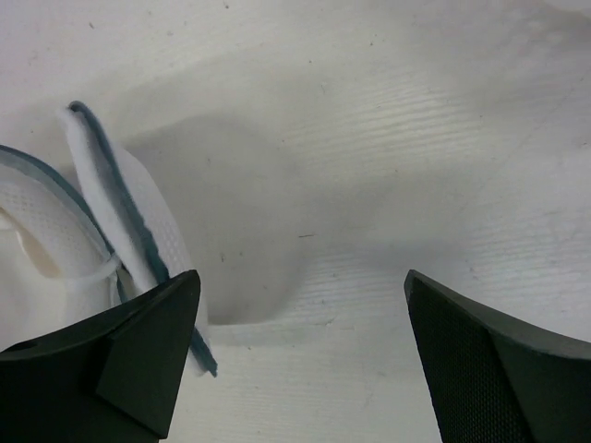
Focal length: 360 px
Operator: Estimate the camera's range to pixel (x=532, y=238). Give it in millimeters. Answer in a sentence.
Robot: The range from the camera to pixel (x=532, y=238) is 182 mm.
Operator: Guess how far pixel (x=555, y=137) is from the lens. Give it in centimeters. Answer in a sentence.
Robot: Seen from the camera, pixel (x=555, y=137) lies at a depth of 17.1 cm.
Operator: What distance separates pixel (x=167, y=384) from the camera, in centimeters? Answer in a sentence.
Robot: From the viewpoint of this photo, pixel (x=167, y=384) is 11.5 cm away.
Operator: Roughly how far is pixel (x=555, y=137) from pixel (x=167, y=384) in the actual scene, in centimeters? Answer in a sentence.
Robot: In the real scene, pixel (x=555, y=137) and pixel (x=167, y=384) are separated by 19.7 cm, point to point.
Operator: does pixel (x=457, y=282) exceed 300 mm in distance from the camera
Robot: No.
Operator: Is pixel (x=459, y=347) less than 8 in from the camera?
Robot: Yes.
